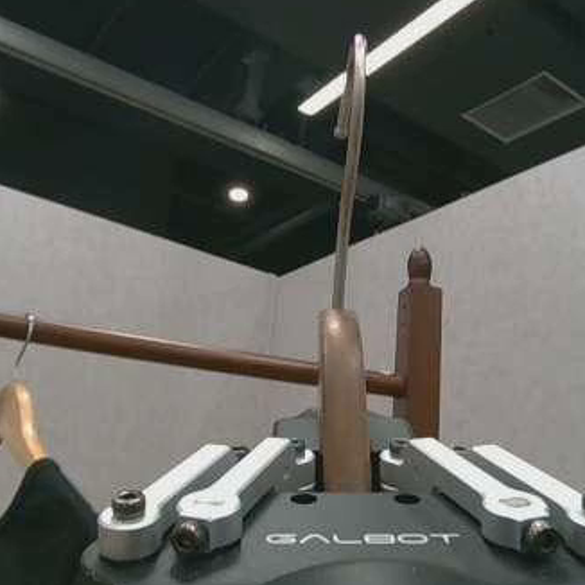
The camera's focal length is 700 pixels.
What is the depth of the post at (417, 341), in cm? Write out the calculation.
Real span ≈ 4.4 cm
Edge pixels: (397, 341), (440, 343)
Span in the image = √((440 - 397)² + (343 - 341)²) = 43 px
Distance from the camera = focal length × real span / span in the image = 700 × 4.4 / 43 = 71.6 cm
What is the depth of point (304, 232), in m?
5.998
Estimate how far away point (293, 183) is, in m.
5.428
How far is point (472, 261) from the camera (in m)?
1.894
